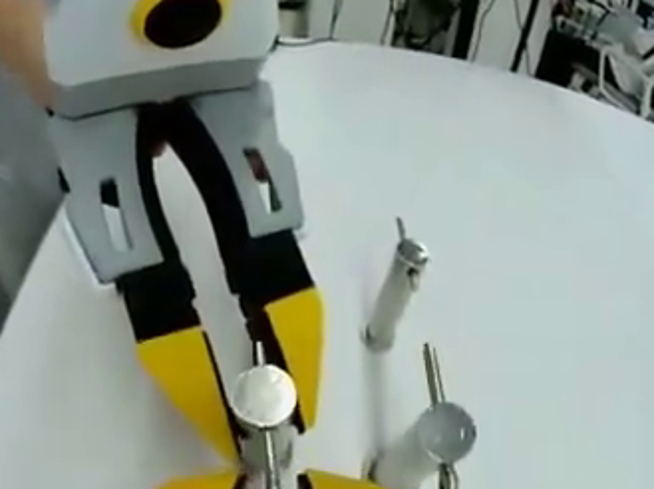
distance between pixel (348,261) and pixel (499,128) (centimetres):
26.0
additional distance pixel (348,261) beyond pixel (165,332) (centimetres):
12.4
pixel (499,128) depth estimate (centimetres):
39.4
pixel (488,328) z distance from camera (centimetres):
22.1
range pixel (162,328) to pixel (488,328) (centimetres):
17.6
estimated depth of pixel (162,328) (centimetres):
11.6
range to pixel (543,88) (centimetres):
52.3
